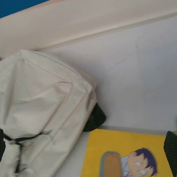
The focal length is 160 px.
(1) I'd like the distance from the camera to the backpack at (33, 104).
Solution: 34.1 cm.
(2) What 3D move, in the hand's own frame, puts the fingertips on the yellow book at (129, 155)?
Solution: 6.9 cm right; 14.2 cm down; 10.3 cm forward.
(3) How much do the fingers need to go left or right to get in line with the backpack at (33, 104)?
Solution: 10.6 cm left.
